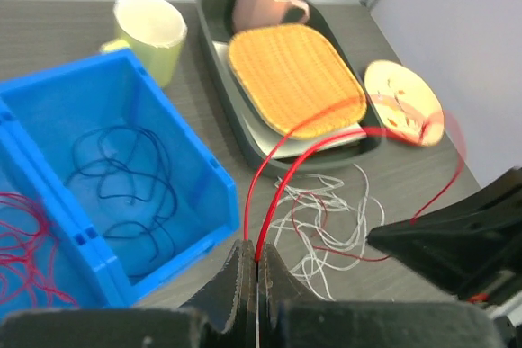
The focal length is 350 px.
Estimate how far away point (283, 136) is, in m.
0.53
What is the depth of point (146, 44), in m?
0.41
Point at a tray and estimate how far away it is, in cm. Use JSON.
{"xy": [215, 3], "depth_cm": 57.8}
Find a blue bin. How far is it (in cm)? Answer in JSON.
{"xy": [146, 191], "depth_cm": 45.0}
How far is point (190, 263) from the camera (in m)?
0.41
